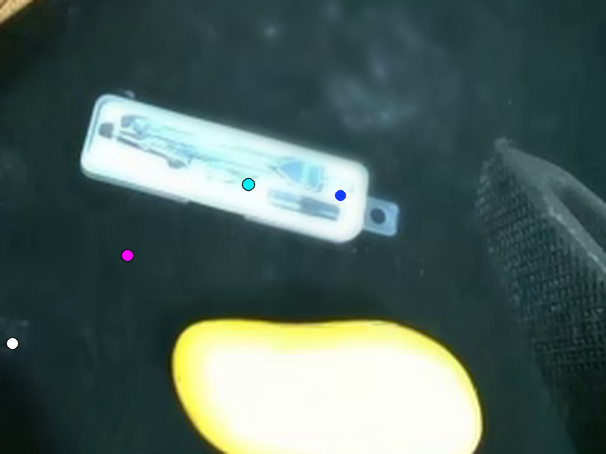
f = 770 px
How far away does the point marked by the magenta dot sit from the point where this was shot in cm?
31.8
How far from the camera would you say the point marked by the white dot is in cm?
29.2
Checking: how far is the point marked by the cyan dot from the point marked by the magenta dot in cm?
6.1
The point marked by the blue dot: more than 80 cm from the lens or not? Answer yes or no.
No
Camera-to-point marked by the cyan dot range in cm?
33.6
